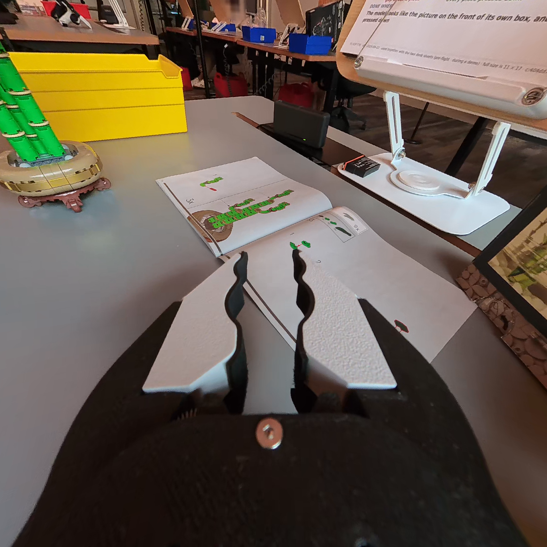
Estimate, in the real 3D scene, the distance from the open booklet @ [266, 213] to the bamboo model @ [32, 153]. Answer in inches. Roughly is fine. roughly 10 inches
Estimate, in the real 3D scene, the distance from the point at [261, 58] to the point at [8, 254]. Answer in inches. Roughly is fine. roughly 123 inches
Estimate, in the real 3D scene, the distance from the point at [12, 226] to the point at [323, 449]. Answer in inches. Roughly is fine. roughly 15 inches
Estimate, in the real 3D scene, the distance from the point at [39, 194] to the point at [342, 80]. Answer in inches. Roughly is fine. roughly 118 inches
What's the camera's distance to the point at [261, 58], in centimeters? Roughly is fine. It's roughly 241 centimeters from the lens.
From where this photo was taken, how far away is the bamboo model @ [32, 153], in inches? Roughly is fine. 10 inches, roughly.
